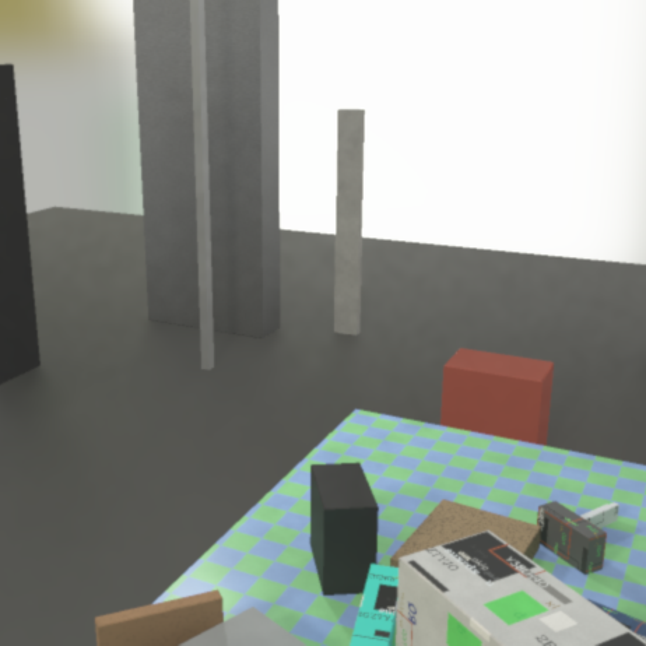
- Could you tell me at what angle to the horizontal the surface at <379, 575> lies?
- roughly 0 deg
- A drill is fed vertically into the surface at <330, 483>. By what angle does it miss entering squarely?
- roughly 0 deg
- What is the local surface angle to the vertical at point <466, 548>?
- roughly 90 deg
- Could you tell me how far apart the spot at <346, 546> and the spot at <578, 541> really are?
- roughly 21 cm
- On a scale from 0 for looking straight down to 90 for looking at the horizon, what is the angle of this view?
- roughly 72 deg
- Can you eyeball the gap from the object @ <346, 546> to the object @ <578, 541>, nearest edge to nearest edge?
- roughly 16 cm
